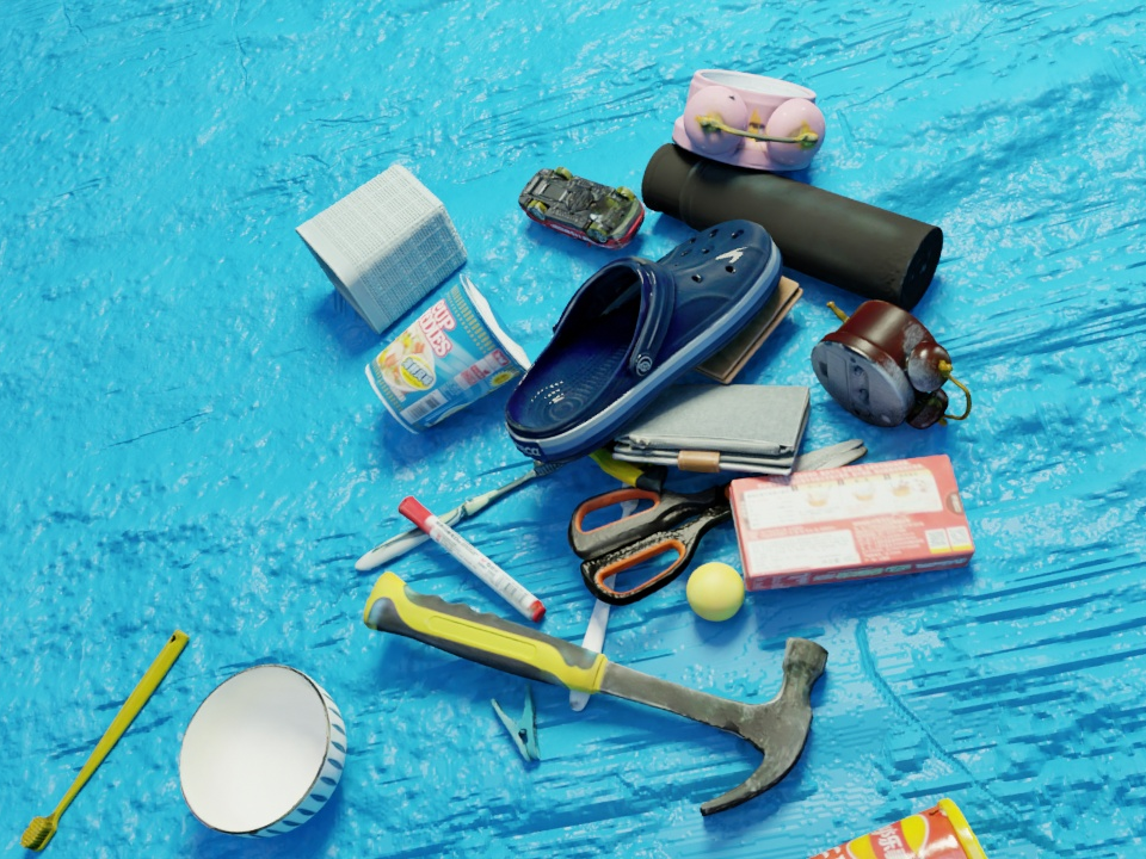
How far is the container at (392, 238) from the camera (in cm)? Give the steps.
Edge pixels: (332, 283), (444, 206)
Physical span parallel to the image plane ≈ 12.0 cm
Span in the image = √((444 - 332)² + (283 - 206)²) = 136 px
Focal length ≈ 1100 px
Distance = focal length · physical span / span in the image = 1100 · 12.0 / 136 = 97.1 cm
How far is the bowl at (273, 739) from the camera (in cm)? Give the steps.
Edge pixels: (262, 665), (262, 837)
Physical span parallel to the image plane ≈ 12.2 cm
Span in the image = 837 - 665 = 172 px
Distance = focal length · physical span / span in the image = 1100 · 12.2 / 172 = 78.0 cm
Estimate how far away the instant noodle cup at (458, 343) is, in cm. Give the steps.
Edge pixels: (384, 406), (498, 322)
Physical span parallel to the image plane ≈ 11.5 cm
Span in the image = √((498 - 384)² + (406 - 322)²) = 142 px
Distance = focal length · physical span / span in the image = 1100 · 11.5 / 142 = 89.1 cm
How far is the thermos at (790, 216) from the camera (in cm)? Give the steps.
Edge pixels: (644, 176), (935, 272)
Physical span parallel to the image plane ≈ 24.6 cm
Span in the image = √((935 - 644)² + (272 - 176)²) = 306 px
Distance = focal length · physical span / span in the image = 1100 · 24.6 / 306 = 88.4 cm
